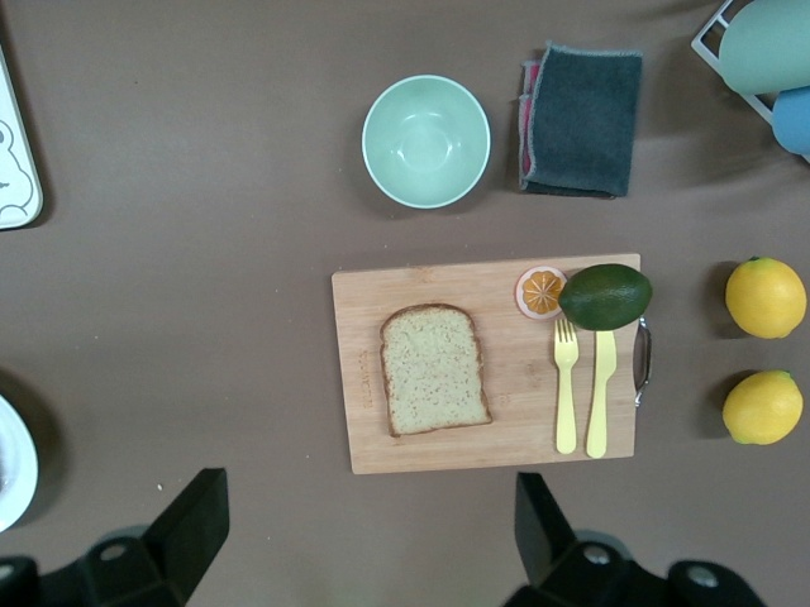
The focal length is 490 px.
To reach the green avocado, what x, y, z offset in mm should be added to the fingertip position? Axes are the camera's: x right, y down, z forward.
(199, -68, 302)
